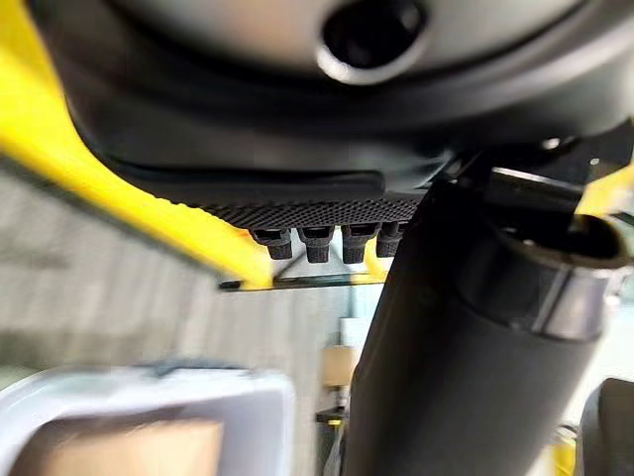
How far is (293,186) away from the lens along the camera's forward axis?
0.210 feet

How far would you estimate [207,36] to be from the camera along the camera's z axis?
4.1 cm

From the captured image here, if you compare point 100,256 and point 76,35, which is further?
point 100,256

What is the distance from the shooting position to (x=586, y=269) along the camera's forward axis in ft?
0.153

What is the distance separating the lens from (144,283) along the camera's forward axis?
2.743 ft

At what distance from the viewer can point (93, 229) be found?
70.4 centimetres

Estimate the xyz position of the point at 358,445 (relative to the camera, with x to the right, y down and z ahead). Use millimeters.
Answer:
(7, 50, 77)

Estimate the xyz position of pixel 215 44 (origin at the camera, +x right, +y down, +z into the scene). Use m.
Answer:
(-0.016, -0.028, 0.042)

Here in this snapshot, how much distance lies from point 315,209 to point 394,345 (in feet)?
0.127

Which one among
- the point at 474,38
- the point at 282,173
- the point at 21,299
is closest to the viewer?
the point at 474,38

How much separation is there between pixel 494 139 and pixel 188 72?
51 millimetres

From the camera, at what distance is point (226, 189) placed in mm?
65

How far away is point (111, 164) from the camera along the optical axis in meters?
0.061

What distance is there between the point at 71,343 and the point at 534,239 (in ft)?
2.865

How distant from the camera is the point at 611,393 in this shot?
9.7 cm

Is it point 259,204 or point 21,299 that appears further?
point 21,299

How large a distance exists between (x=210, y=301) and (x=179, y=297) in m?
0.161

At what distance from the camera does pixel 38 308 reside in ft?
1.969

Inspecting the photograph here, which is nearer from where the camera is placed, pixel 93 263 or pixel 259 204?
pixel 259 204

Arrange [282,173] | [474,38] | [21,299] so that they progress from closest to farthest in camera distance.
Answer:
[474,38], [282,173], [21,299]

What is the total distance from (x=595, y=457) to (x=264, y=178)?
0.131 meters

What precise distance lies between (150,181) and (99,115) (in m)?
0.014

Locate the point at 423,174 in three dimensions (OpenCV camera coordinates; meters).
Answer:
(0.018, -0.015, 0.060)
